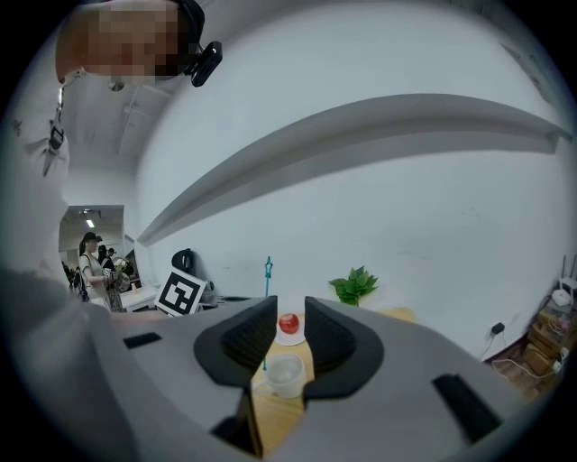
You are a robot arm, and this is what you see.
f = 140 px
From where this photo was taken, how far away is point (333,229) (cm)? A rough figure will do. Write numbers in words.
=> Fifty-three centimetres.
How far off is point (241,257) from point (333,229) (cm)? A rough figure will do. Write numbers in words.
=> Fifty-two centimetres.
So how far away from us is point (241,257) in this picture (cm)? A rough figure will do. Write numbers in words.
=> Seventy-three centimetres.
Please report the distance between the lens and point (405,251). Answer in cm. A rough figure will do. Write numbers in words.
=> Forty-two centimetres.
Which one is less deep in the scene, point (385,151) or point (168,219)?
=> Point (385,151).
